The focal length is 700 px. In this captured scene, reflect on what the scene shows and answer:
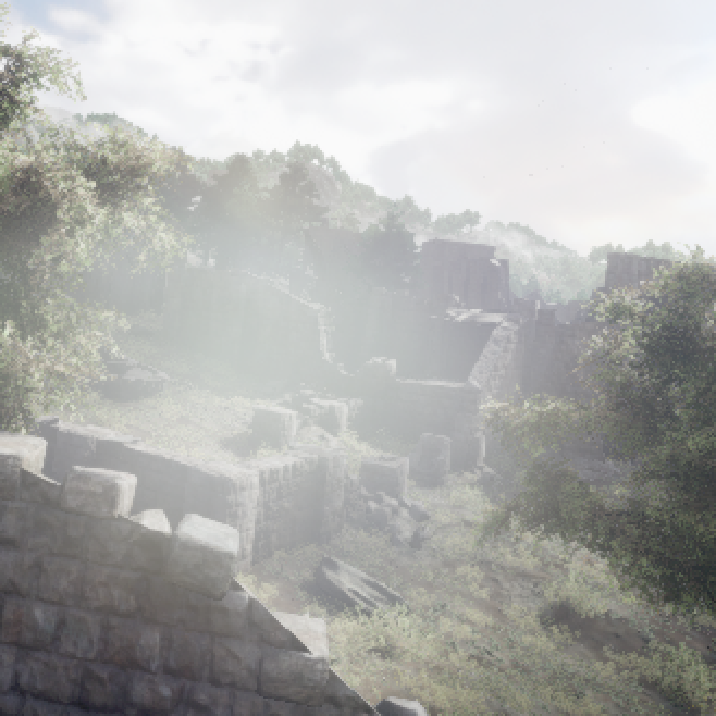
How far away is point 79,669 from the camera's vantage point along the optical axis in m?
7.67

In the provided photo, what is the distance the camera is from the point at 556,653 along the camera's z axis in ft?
63.3

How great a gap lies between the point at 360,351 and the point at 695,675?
3200cm

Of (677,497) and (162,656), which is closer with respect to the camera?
(162,656)

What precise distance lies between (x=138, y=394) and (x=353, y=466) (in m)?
9.53

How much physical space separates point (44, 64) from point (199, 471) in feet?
36.8

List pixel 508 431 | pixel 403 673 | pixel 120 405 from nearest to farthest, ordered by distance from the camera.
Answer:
pixel 508 431 < pixel 403 673 < pixel 120 405

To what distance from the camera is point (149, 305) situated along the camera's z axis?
165 ft

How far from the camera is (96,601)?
7645 mm

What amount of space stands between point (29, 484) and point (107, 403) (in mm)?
19825

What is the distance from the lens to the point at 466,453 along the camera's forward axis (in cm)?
3491

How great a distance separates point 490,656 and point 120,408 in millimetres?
14869

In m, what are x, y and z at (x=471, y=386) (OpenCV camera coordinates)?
(5.20, 1.09, 35.64)

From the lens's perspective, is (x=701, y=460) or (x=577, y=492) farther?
(x=577, y=492)

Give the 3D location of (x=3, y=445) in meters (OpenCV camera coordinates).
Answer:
(-4.04, 0.98, 7.72)

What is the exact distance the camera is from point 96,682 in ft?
25.2

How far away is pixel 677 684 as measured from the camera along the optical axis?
19.1m

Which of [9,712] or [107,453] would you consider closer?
[9,712]

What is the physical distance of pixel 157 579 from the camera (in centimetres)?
768

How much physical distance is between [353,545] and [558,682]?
6472 mm

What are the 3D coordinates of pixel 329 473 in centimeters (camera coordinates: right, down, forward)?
(-99, 324, 2158)

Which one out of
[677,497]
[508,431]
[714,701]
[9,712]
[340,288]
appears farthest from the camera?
[340,288]

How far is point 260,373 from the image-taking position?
41063 millimetres
